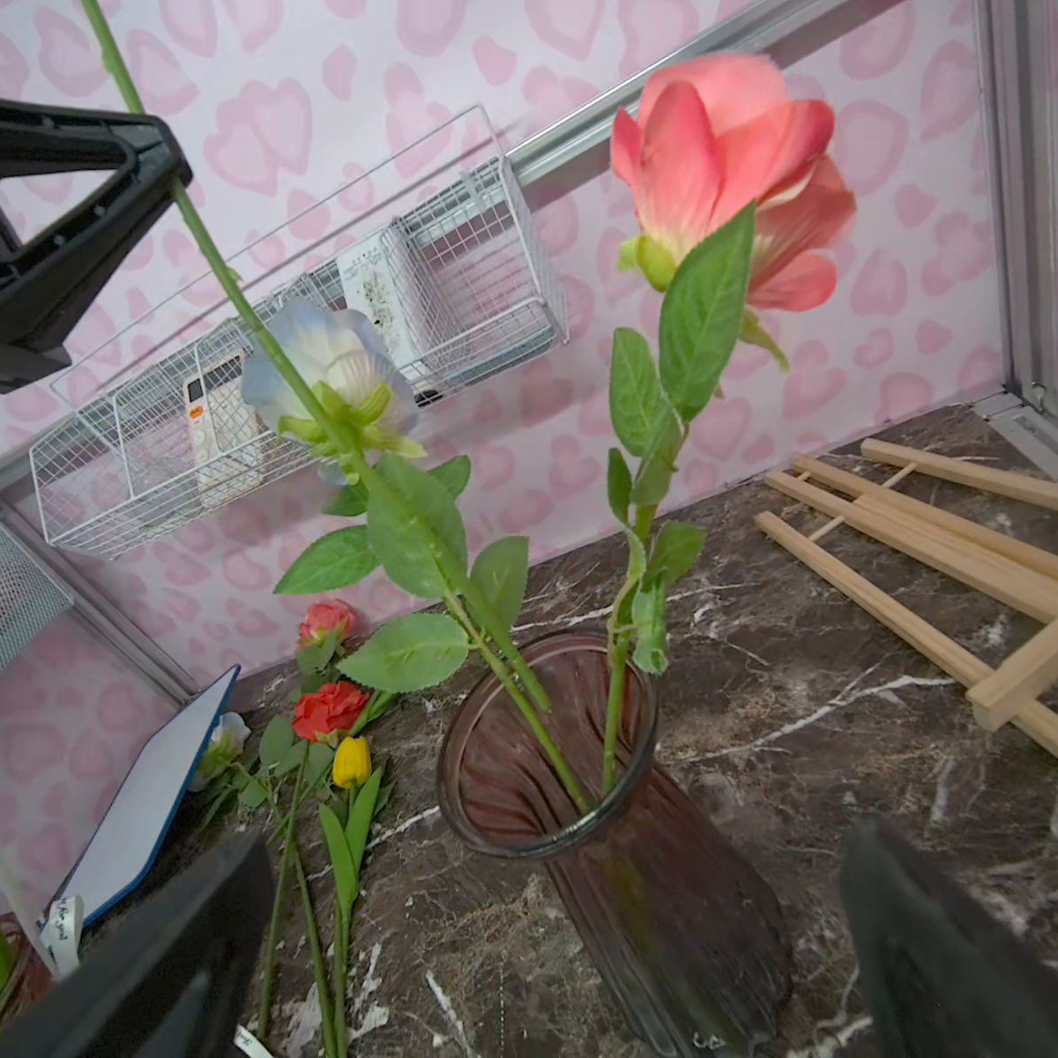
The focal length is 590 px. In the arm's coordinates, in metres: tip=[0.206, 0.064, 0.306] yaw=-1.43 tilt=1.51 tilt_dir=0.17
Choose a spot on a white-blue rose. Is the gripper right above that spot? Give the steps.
White-blue rose: at (330, 368)
Going straight down, the gripper lands: below the image
Gap right in the image ≈ -0.085 m
Gap up in the image ≈ 0.218 m
Image right, in the arm's axes = (cos(yaw), sin(yaw)) = (cos(-1.43), sin(-1.43)) = (0.140, -0.990)
Image up, in the arm's axes = (-sin(yaw), cos(yaw)) = (0.990, 0.140)
Move = gap right × image right + gap up × image up = -0.085 × (0.140, -0.990) + 0.218 × (0.990, 0.140) = (0.204, 0.115) m
Target = tip + move = (0.206, 0.064) + (0.204, 0.115) = (0.410, 0.179) m
Length of the move = √(0.204² + 0.115²) = 0.234 m
Lined up (within 0.02 m)? 0.234 ≥ 0.02, so no
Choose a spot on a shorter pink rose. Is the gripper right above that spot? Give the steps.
Shorter pink rose: at (732, 173)
Going straight down, the gripper lands: below the image
Gap right in the image ≈ 0.087 m
Gap up in the image ≈ 0.137 m
Image right, in the arm's axes = (cos(yaw), sin(yaw)) = (cos(-1.43), sin(-1.43)) = (0.140, -0.990)
Image up, in the arm's axes = (-sin(yaw), cos(yaw)) = (0.990, 0.140)
Move = gap right × image right + gap up × image up = 0.087 × (0.140, -0.990) + 0.137 × (0.990, 0.140) = (0.148, -0.067) m
Target = tip + move = (0.206, 0.064) + (0.148, -0.067) = (0.354, -0.003) m
Length of the move = √(0.148² + (-0.067)²) = 0.162 m
Lined up (within 0.02 m)? 0.162 ≥ 0.02, so no
